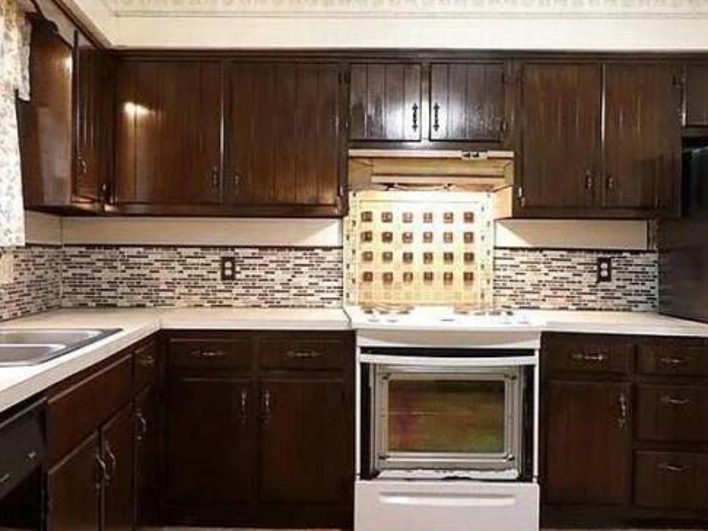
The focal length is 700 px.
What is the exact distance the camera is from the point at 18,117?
272cm

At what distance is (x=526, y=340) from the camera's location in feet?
9.60

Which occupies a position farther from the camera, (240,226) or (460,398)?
(240,226)

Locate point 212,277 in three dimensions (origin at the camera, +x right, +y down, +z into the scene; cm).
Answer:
(-72, 6, 348)

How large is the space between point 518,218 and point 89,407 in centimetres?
221

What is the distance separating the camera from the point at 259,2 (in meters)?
3.18

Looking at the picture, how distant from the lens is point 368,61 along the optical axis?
10.7 feet

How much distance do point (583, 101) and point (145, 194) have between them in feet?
6.86

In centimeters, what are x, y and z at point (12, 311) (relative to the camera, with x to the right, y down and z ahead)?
(-142, 19, 279)

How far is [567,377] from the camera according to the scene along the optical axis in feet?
9.91

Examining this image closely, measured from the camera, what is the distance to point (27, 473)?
1.45 meters

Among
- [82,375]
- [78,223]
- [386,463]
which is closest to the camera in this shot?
[82,375]

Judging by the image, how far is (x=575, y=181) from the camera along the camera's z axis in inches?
131

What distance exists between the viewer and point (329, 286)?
139 inches

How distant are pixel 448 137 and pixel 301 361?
1256mm

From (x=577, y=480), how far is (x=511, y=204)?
1248 millimetres

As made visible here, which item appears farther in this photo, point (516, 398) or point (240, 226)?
point (240, 226)

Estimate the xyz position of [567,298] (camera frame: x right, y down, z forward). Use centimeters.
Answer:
(107, 17, 362)

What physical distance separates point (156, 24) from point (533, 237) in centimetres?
211

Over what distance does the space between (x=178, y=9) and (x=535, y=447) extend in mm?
2487

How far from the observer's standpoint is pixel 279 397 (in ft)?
9.53

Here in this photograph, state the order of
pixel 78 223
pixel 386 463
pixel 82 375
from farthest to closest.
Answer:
pixel 78 223, pixel 386 463, pixel 82 375

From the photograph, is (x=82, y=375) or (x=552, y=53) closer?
(x=82, y=375)
